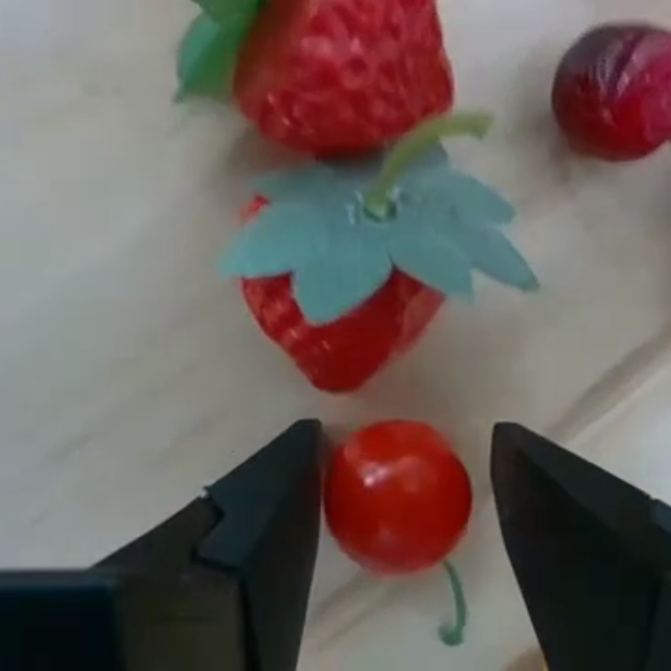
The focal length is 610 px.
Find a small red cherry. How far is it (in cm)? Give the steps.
Location: (394, 492)
Edges: (328, 527), (464, 534)
Span in pixels = sqrt((464 - 328)**2 + (534 - 527)**2) = 136 px
True span ~ 2.1 cm
Depth = focal length * true span / span in pixels = 610 * 2.1 / 136 = 9.4 cm
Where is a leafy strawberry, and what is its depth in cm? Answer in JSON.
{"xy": [347, 280], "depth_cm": 7.5}
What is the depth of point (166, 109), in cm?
9.6
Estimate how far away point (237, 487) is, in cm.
7.7
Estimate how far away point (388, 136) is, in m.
0.082
